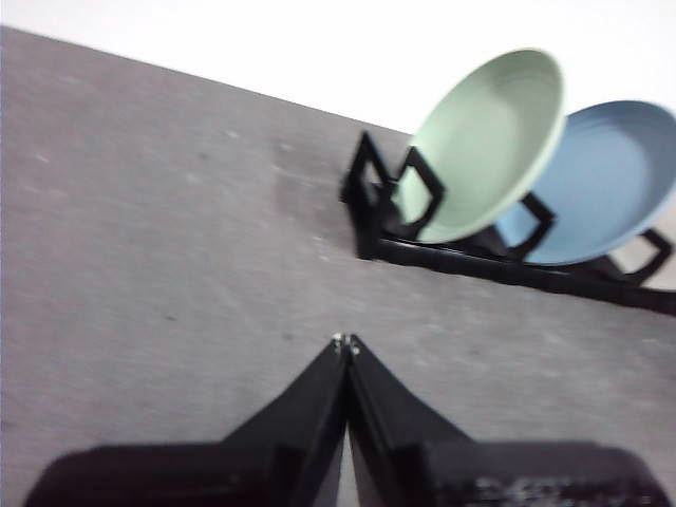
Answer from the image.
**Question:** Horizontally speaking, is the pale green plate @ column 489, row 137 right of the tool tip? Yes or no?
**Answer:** yes

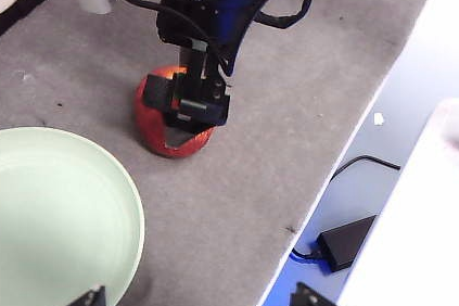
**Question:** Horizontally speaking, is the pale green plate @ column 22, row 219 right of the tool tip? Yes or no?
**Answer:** no

